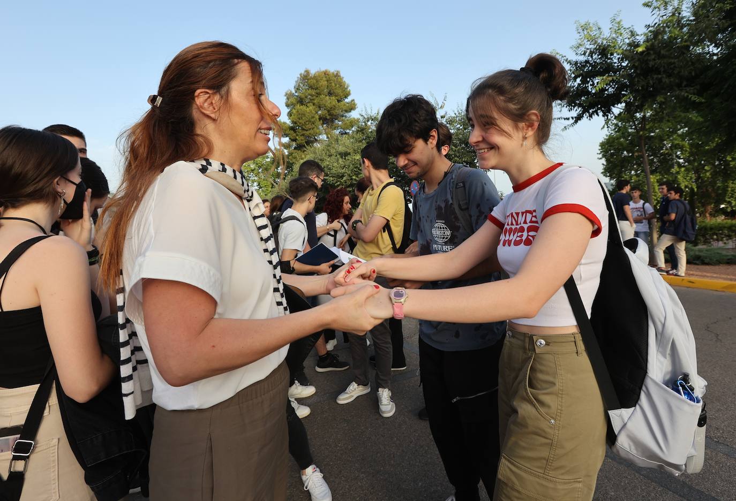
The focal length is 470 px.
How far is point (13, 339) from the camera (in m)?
0.778
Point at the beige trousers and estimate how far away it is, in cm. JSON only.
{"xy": [547, 419], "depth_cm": 74.5}
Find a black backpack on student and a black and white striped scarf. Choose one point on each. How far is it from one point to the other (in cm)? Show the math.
Black backpack on student: at (406, 223), depth: about 192.5 cm
Black and white striped scarf: at (127, 330), depth: about 73.2 cm
Offset in the image plane: about 57.9 cm
Depth offset = 192.5 - 73.2 = 119.3 cm
Straight-line distance = sqrt(offset in the image plane^2 + depth offset^2) = sqrt(57.9^2 + 119.3^2) = 132.6 cm
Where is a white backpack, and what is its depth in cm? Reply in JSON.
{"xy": [640, 357], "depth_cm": 73.4}
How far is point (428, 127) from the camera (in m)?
1.227
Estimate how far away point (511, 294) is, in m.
0.696
